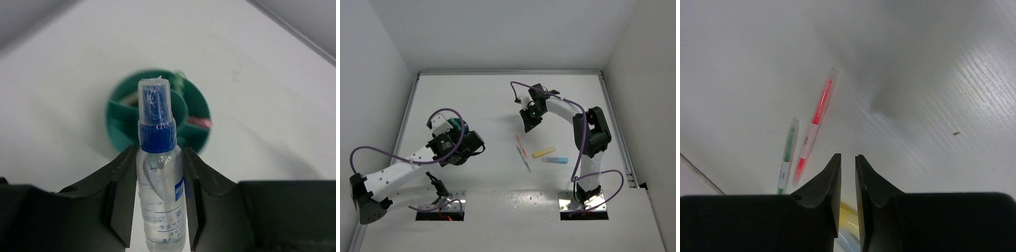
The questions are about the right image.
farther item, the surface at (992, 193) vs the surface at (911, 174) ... the surface at (911, 174)
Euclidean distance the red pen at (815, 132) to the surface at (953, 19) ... 15 cm
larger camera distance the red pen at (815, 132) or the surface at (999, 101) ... the red pen at (815, 132)
